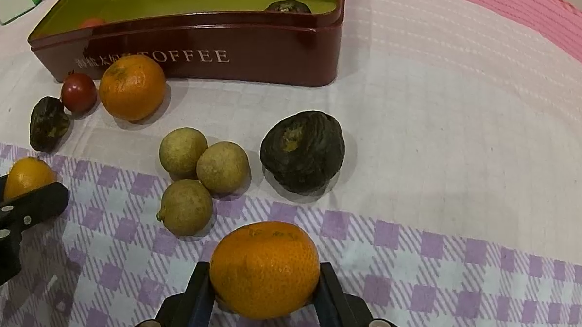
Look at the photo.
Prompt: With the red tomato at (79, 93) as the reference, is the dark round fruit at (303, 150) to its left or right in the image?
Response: Right.

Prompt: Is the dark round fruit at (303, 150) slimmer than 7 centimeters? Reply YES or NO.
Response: YES.

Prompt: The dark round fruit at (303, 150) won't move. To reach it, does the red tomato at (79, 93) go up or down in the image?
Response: Down.

